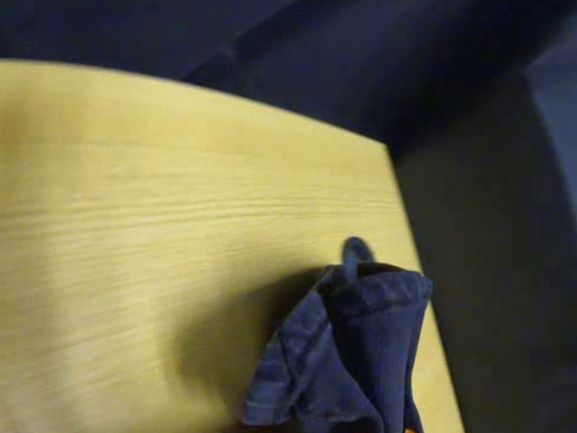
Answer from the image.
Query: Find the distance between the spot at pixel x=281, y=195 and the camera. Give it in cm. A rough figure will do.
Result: Its depth is about 27 cm.
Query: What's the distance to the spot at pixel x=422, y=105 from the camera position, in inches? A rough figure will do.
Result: Estimated at 16 in.
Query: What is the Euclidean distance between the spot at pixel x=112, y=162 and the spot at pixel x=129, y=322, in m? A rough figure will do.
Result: Around 0.09 m.
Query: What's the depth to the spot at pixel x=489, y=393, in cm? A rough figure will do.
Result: The spot at pixel x=489, y=393 sits about 34 cm away.
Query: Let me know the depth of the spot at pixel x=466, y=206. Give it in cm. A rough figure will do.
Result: Approximately 37 cm.
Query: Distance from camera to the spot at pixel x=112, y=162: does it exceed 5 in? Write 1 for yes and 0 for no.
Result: 1
